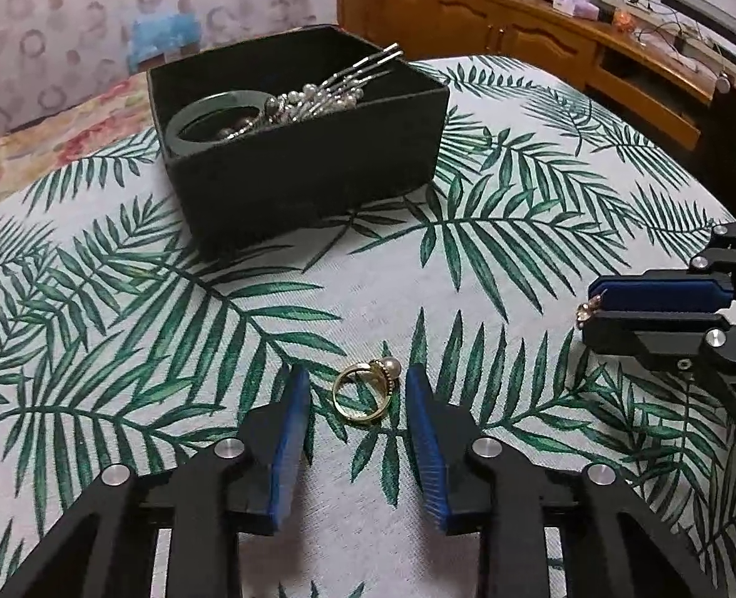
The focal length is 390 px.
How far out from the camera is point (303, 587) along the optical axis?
9.3 centimetres

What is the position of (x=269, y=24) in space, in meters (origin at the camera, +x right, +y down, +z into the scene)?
(-0.506, -1.415, 1.577)

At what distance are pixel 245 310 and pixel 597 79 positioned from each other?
123.6 cm

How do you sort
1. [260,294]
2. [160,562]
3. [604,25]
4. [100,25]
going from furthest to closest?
[100,25]
[604,25]
[260,294]
[160,562]

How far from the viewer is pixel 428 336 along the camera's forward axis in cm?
14.8

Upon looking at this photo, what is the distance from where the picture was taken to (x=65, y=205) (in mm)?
184

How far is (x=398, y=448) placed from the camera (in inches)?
4.82

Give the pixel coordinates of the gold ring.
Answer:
(363, 393)

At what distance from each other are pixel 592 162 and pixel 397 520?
25.8 centimetres

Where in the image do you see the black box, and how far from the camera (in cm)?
(310,179), 15.6 cm

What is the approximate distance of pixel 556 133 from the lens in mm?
250

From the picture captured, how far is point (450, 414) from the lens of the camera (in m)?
0.096

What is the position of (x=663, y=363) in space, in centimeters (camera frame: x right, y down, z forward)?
(9.5, 2.2, 9.6)

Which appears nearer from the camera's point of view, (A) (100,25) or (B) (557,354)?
(B) (557,354)

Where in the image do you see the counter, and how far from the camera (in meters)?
(516, 254), 0.175 meters

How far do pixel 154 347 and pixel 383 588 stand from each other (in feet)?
0.401

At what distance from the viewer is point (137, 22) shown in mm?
1220

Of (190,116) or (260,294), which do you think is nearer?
(260,294)

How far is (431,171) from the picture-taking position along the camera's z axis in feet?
0.634

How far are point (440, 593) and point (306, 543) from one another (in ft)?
0.150
